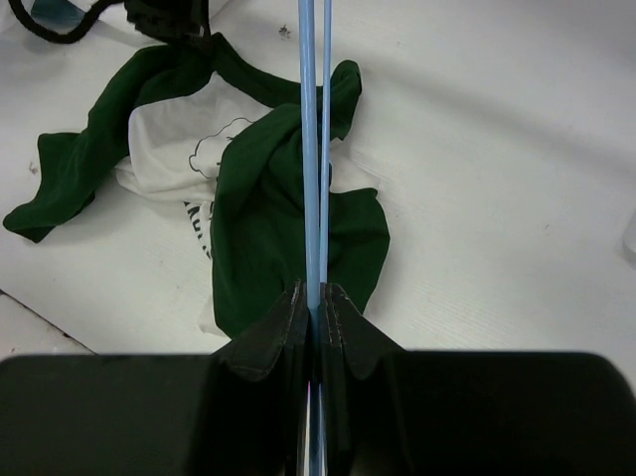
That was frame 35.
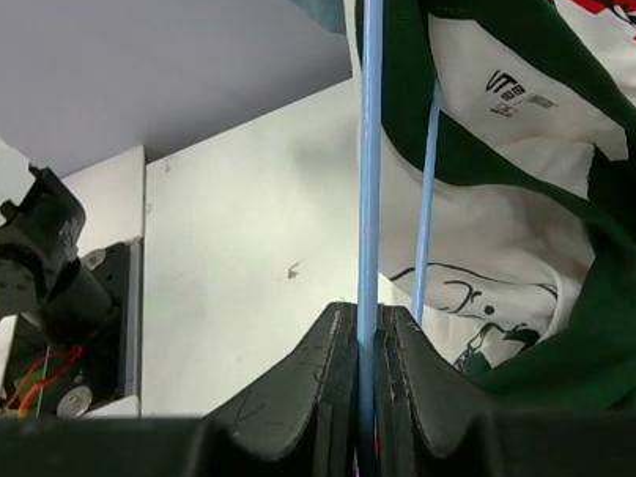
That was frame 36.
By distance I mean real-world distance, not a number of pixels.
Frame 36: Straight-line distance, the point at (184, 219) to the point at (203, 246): 6 cm.
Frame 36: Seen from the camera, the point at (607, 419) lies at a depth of 3 cm.
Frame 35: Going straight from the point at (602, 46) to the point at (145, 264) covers 57 cm.
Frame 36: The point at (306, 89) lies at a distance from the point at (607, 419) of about 78 cm.
